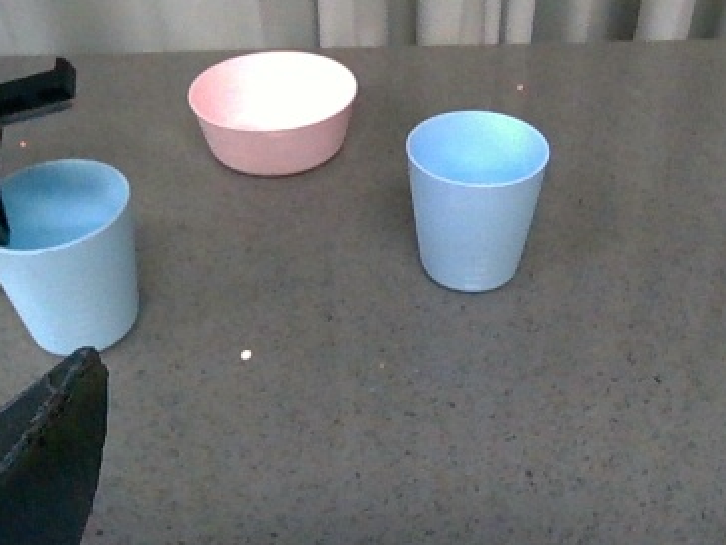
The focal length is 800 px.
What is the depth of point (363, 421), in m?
0.381
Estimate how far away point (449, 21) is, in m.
0.727
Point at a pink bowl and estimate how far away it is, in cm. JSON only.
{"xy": [272, 111], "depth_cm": 62.9}
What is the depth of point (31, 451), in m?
0.079
